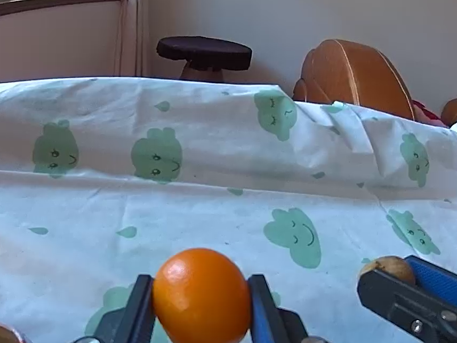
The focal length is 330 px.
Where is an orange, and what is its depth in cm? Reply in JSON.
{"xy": [202, 297], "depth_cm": 10.0}
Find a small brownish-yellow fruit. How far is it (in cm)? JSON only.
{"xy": [391, 264], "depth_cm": 13.0}
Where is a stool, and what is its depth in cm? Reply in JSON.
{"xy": [208, 57], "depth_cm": 176.9}
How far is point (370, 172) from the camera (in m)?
0.297
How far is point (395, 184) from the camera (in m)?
0.303
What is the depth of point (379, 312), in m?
0.118
